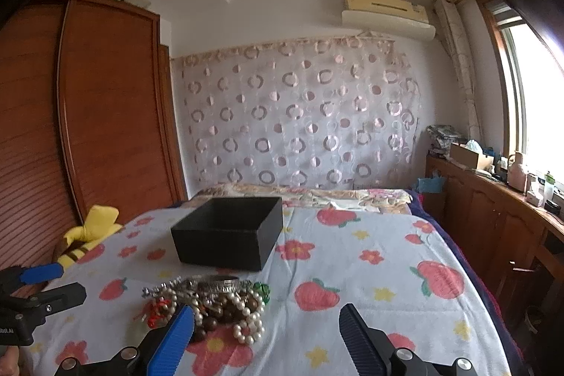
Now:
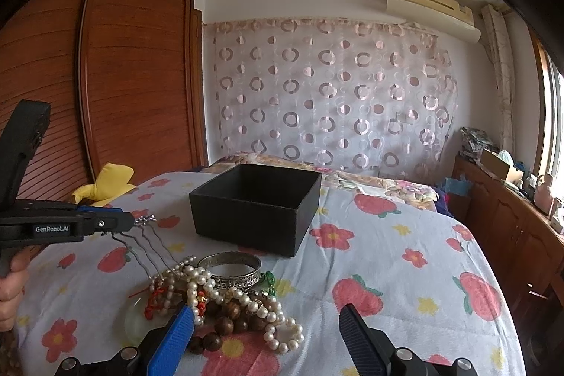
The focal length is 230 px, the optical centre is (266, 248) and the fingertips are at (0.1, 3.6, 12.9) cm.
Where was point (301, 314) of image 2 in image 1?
[269, 313]
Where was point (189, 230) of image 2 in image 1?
[174, 260]
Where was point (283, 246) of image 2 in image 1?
[251, 262]
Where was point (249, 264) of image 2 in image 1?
[225, 281]
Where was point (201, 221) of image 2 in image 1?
[183, 251]
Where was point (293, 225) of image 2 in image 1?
[256, 245]
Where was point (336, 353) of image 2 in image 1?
[299, 340]
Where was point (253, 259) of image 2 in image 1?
[228, 277]
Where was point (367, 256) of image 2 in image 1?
[326, 261]
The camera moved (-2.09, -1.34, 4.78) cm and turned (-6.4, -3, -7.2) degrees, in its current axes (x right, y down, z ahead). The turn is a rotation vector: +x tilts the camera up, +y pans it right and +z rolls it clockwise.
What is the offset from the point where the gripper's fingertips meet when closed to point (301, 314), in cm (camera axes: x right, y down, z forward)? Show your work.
In image 1: (269, 313)
Lens distortion: small
Corrected for the turn = (269, 313) rotated by (6.4, 3, 7.2) degrees = (274, 287)
Parallax in x = 274 - 301 = -27 px
Pixels from centre = 274 - 266 = 8 px
Depth = (focal length * move right - pixels from centre * move ahead) / parallax = (230 * (-2.09) - 8 * 4.78) / (-27) = (-480.7 - 38.24) / (-27) = -518.94 / (-27) = 19.2 cm
Right of the camera ~ 3.0 cm
Down from the camera ~ 5.8 cm
From the fingertips = (right, down, depth) - fingertips = (3.0, 5.8, 19.2) - (0.1, 3.6, 12.9) = (2.9, 2.2, 6.3) cm
Would closing now pinch that exact spot? no
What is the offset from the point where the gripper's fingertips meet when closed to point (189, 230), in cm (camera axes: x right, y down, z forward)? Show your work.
In image 1: (174, 260)
Lens distortion: small
Corrected for the turn = (174, 260) rotated by (6.4, 3, 7.2) degrees = (188, 224)
Parallax in y = 224 - 230 = -6 px, too small to triangulate
Depth ~ 29.0 cm
Right of the camera ~ -10.3 cm
Down from the camera ~ -2.3 cm
From the fingertips = (right, down, depth) - fingertips = (-10.3, -2.3, 29.0) - (0.1, 3.6, 12.9) = (-10.4, -5.9, 16.1) cm
Would closing now pinch that exact spot? no
